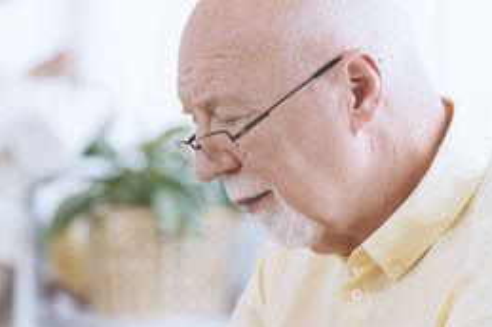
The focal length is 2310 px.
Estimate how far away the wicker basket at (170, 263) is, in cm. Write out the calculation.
Endpoints: (88, 260), (230, 260)
Physical size: about 26.9 cm
Size in the image = 230 - 88 = 142 px
Depth = focal length * physical size / size in the image = 2310 * 26.9 / 142 = 437.6 cm
